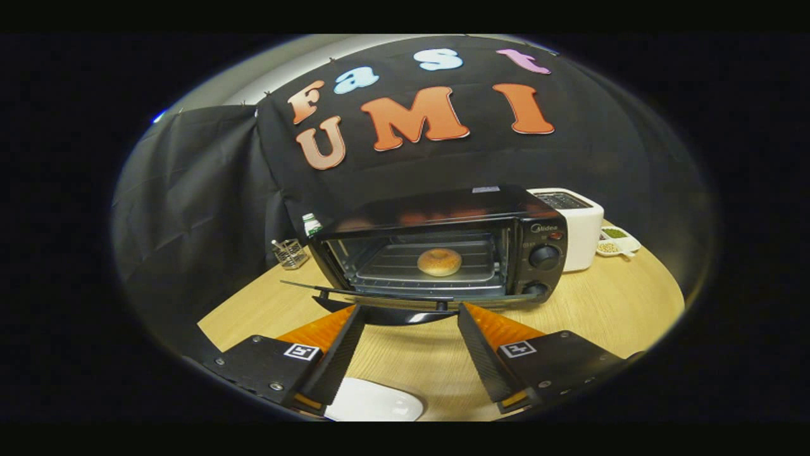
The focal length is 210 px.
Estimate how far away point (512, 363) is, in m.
0.062
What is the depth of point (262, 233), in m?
1.133
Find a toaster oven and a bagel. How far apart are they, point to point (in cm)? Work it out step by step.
Toaster oven: at (496, 225), depth ~ 24.2 cm
Bagel: at (440, 260), depth ~ 37.4 cm
Gap in the image plane ~ 8.4 cm
Depth gap = 37.4 - 24.2 = 13.2 cm
Total distance = sqrt(gap in the image plane**2 + depth gap**2) = sqrt(8.4**2 + 13.2**2) = 15.6 cm
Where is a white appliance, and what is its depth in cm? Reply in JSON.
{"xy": [583, 213], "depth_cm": 28.1}
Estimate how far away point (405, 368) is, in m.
0.250
